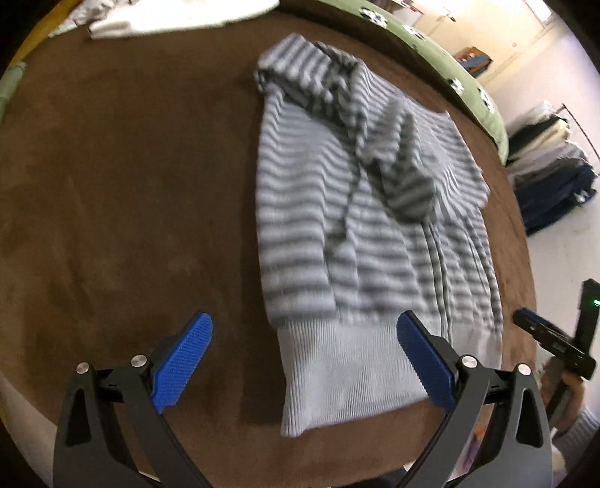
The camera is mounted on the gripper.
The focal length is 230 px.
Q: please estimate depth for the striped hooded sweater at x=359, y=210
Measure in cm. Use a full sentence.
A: From where the picture was taken, the striped hooded sweater at x=359, y=210 is about 21.7 centimeters away.
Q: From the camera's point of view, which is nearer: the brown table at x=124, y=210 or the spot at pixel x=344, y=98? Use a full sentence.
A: Looking at the brown table at x=124, y=210 and the spot at pixel x=344, y=98, the camera sits closer to the brown table at x=124, y=210.
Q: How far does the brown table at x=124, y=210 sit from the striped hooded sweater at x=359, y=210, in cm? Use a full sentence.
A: The direct distance between the striped hooded sweater at x=359, y=210 and the brown table at x=124, y=210 works out to 21.3 centimeters.
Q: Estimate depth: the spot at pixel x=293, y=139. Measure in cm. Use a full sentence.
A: The spot at pixel x=293, y=139 appears at a camera distance of 21.9 centimeters.
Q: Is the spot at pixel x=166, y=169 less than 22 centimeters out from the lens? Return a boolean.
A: True
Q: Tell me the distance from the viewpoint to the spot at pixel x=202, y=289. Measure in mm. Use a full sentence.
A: The spot at pixel x=202, y=289 sits 152 millimeters from the camera.
